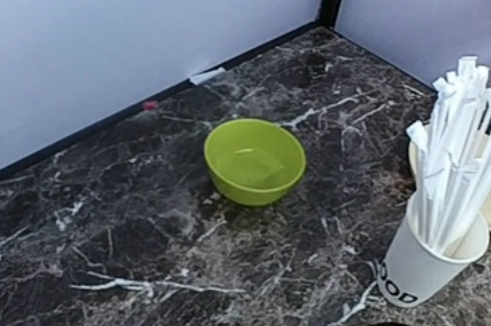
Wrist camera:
Query: Compute the depth of the green bowl in camera coordinates.
Result: 54.3 cm
Query: Compute the depth of the marble in camera coordinates.
Result: 45.6 cm
Query: Would you mind estimating how wide the green bowl is?
Result: 11.0 cm
